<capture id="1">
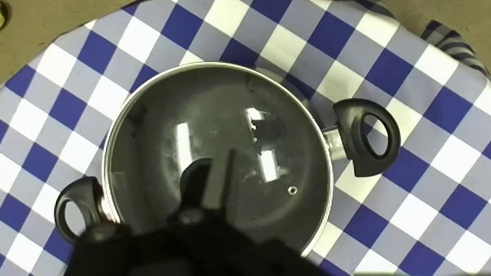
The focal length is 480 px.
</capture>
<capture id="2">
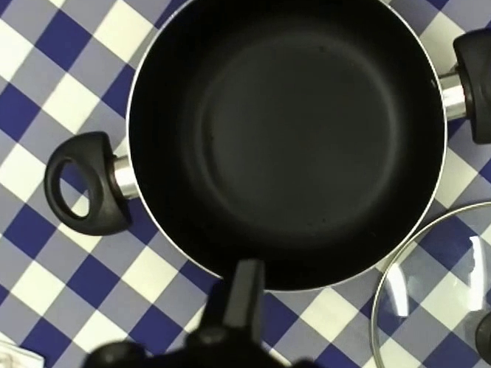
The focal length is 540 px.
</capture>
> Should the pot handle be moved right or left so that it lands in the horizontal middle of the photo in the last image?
Right
